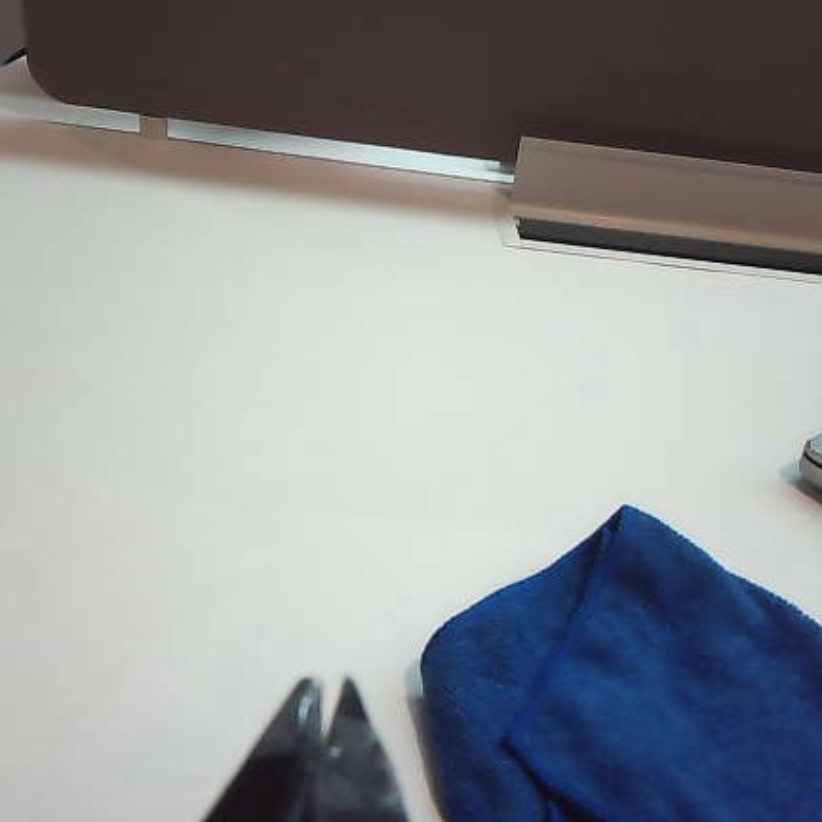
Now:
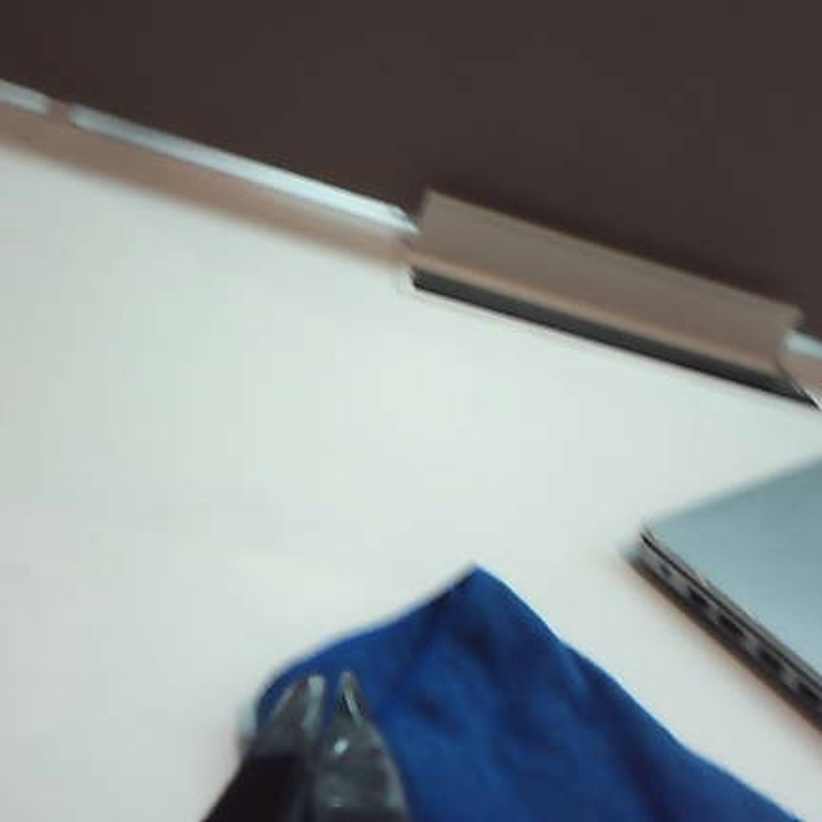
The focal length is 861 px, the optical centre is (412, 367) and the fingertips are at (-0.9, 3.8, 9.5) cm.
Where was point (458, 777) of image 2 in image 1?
[639, 720]
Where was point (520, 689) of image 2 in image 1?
[692, 626]
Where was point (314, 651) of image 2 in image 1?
[470, 607]
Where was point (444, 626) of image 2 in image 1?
[601, 571]
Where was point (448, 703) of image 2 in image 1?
[617, 646]
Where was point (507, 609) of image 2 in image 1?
[665, 546]
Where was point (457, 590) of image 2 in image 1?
[610, 533]
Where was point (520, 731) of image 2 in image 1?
[699, 668]
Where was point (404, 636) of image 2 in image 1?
[559, 584]
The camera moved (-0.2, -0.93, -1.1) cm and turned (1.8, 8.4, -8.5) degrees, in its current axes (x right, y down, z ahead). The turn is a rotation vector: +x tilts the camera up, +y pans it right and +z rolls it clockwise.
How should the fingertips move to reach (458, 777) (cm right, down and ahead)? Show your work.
Match in image 1: (639, 720)
Lens distortion: small
With the camera's turn undone = (639, 720) rotated by (-1.8, -8.4, 8.5) degrees = (455, 764)
Shift in y = 764 - 777 = -13 px
Pixels from centre = 764 - 367 = 397 px
Depth = (focal length × move down - pixels from centre × move ahead) / shift = (861 × (-0.93) - 397 × (-1.1)) / (-13) = (-800.73 - (-436.7)) / (-13) = -364.03 / (-13) = 28.0 cm
Right of the camera = (x - centre x) × depth / focal length = (458 - 412) × 28.0 / 861 = 1.5 cm
Down from the camera = (y - centre y) × depth / focal length = (777 - 367) × 28.0 / 861 = 13.3 cm
From the fingertips = (right, down, depth) - fingertips = (1.5, 13.3, 28.0) - (-0.9, 3.8, 9.5) = (2.4, 9.5, 18.5) cm
Between the fingers? no
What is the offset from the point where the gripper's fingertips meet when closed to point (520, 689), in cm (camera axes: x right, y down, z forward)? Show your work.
Match in image 1: (692, 626)
Lens distortion: small
With the camera's turn undone = (692, 626) rotated by (-1.8, -8.4, 8.5) degrees = (519, 675)
Shift in y = 675 - 689 = -14 px
Pixels from centre = 675 - 367 = 308 px
Depth = (focal length × move down - pixels from centre × move ahead) / shift = (861 × (-0.93) - 308 × (-1.1)) / (-14) = (-800.73 - (-338.8)) / (-14) = -461.93 / (-14) = 33.0 cm
Right of the camera = (x - centre x) × depth / focal length = (520 - 412) × 33.0 / 861 = 4.1 cm
Down from the camera = (y - centre y) × depth / focal length = (689 - 367) × 33.0 / 861 = 12.3 cm
From the fingertips = (right, down, depth) - fingertips = (4.1, 12.3, 33.0) - (-0.9, 3.8, 9.5) = (5.0, 8.5, 23.5) cm
Between the fingers? no
